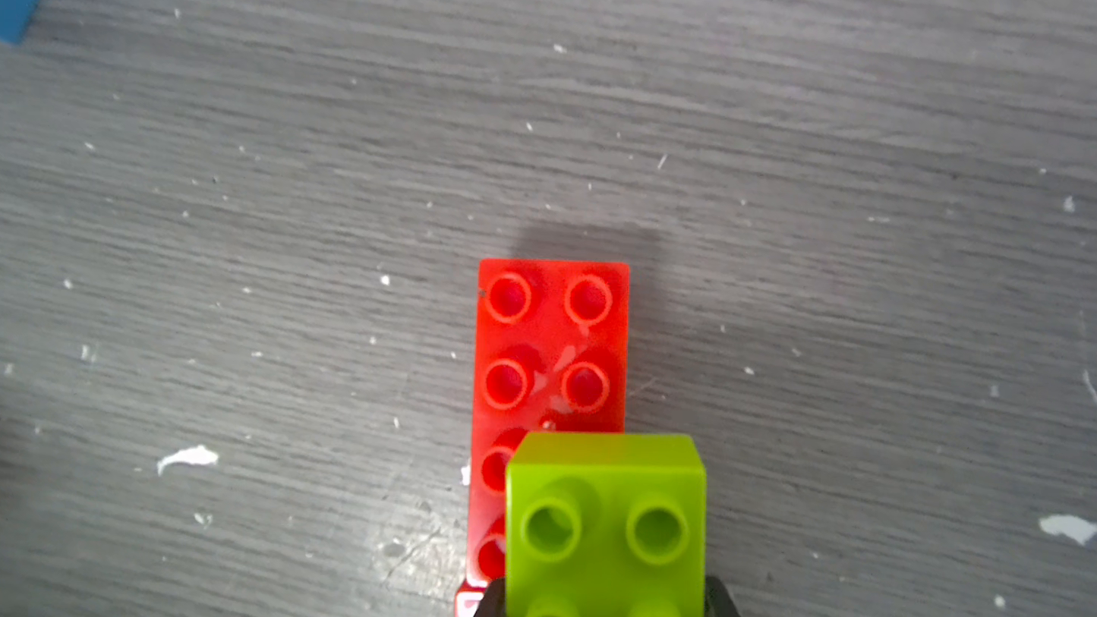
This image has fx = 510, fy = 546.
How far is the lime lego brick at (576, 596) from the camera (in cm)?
7.0
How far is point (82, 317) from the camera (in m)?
0.130
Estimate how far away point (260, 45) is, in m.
0.129
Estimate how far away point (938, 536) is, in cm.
11.5
